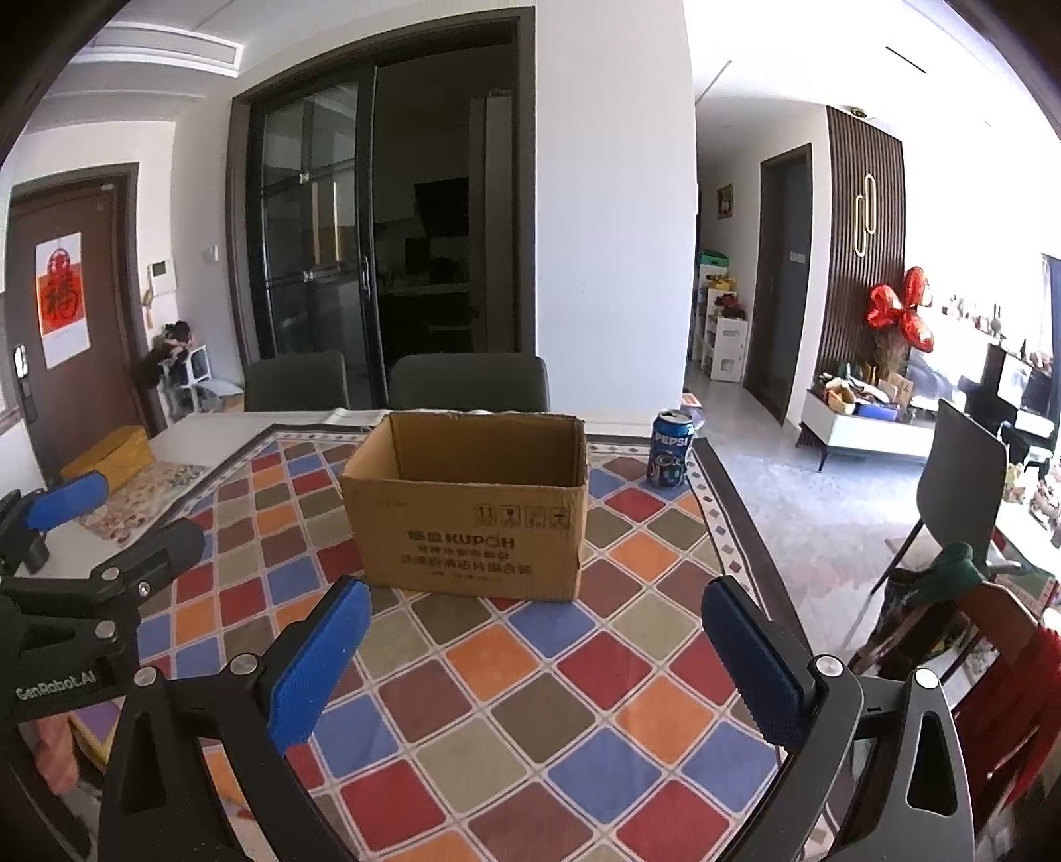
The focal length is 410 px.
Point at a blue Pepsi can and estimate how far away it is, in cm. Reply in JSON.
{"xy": [672, 429], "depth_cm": 56.0}
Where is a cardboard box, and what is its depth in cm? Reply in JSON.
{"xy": [462, 504], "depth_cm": 35.2}
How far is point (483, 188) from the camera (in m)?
1.466
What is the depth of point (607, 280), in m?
1.406
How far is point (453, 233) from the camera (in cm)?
299.8
